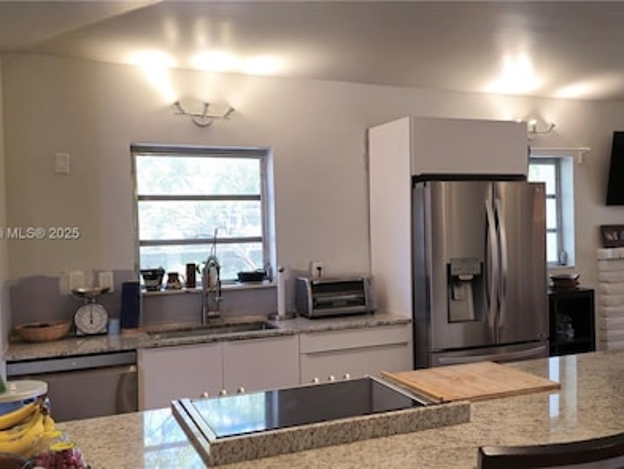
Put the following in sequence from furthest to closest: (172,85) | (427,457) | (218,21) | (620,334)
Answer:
(620,334), (172,85), (218,21), (427,457)

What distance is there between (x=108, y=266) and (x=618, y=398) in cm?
293

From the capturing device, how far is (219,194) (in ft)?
14.2

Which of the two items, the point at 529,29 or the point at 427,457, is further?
the point at 529,29

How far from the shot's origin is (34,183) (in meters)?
3.83

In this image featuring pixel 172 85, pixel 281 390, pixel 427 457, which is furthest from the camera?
pixel 172 85

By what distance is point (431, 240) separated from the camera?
12.8 ft

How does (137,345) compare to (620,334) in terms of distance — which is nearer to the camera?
(137,345)

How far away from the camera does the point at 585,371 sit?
232 cm

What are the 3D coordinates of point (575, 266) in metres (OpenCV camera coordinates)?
(2.11, 0.25, 5.18)

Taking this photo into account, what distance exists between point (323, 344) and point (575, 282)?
2.20m

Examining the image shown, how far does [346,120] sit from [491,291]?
1.50m

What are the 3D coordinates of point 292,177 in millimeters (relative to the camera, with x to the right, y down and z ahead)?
(-118, -370, 4374)

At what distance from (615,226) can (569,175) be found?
0.60 metres

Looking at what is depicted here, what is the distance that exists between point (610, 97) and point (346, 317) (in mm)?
2929

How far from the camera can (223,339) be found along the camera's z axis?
361 centimetres

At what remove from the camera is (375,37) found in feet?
12.0

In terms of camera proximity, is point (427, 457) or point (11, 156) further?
point (11, 156)

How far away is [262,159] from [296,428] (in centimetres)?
296

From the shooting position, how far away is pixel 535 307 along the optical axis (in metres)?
4.08

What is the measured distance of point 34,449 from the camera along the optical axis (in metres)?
1.60

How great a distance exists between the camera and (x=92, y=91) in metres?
3.95

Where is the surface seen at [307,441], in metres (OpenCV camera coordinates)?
(-0.01, 0.50, 1.62)
